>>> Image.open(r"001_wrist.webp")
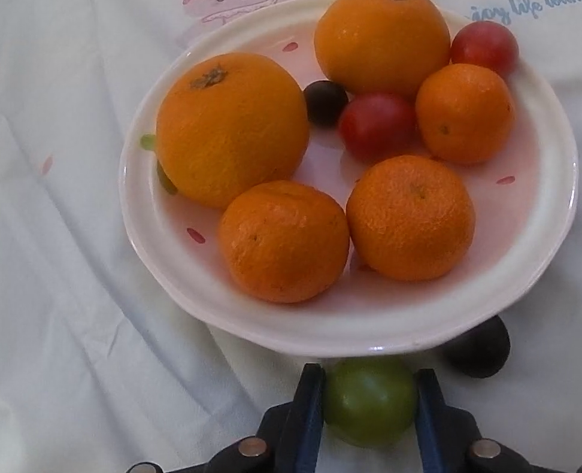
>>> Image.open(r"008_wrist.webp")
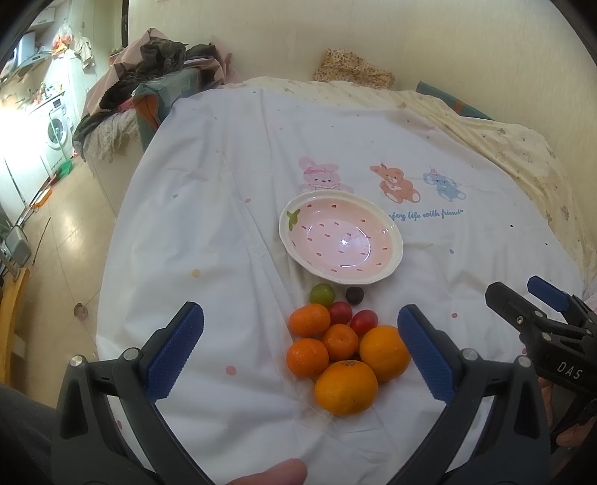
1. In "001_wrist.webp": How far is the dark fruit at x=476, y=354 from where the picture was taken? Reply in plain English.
Somewhere near 10.4 cm.
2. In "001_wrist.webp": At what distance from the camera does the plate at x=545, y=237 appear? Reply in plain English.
Looks like 10.7 cm.
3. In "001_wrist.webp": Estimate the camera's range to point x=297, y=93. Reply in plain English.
Point x=297, y=93 sits about 13.6 cm away.
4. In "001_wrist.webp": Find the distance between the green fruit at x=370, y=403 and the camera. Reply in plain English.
The camera is 9.7 cm from the green fruit at x=370, y=403.
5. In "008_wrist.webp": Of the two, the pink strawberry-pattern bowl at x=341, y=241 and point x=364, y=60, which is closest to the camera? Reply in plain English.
The pink strawberry-pattern bowl at x=341, y=241.
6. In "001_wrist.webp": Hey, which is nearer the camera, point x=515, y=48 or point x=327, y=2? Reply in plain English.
Point x=515, y=48 is closer.
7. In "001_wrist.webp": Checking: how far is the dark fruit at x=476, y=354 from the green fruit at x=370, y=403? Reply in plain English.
They're about 4.0 cm apart.
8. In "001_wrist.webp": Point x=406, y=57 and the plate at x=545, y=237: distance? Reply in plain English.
Roughly 9.3 cm in a straight line.
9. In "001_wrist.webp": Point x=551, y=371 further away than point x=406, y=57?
Nope.
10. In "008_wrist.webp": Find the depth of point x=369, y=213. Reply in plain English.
Roughly 39.9 cm.
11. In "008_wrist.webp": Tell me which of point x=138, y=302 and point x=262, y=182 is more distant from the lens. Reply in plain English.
Point x=262, y=182, I'd say.
